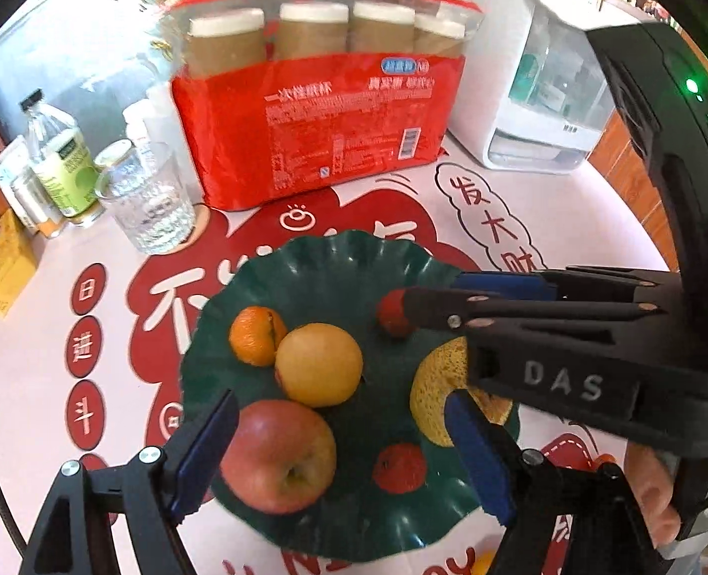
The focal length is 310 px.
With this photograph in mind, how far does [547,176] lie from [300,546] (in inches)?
21.46

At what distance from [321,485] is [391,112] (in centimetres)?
30.6

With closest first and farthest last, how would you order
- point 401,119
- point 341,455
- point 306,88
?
1. point 341,455
2. point 306,88
3. point 401,119

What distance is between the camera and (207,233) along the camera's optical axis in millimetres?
279

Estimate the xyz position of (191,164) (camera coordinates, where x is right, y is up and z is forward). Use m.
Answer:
(-0.162, 0.128, 0.263)

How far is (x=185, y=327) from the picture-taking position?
8.89 inches

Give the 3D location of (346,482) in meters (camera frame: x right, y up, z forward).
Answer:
(-0.004, -0.127, 0.173)

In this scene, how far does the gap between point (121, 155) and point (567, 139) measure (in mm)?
563

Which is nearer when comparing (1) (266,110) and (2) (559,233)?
(1) (266,110)

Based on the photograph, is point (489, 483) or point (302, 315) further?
point (302, 315)

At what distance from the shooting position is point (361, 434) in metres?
0.191

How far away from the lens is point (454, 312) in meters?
0.115

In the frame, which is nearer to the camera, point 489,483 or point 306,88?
point 489,483

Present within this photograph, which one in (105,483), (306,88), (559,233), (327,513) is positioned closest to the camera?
(105,483)

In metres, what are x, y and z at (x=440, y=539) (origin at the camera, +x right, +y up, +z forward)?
(0.056, -0.153, 0.137)

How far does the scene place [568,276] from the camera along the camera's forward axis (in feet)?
0.402

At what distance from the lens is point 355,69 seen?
20.8 cm

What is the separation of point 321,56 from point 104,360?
309mm

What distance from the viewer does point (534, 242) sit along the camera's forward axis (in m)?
0.313

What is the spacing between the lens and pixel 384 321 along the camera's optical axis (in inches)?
8.59

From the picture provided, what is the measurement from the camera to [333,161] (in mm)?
287

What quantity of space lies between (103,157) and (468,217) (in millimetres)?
438

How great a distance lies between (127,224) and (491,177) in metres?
0.427
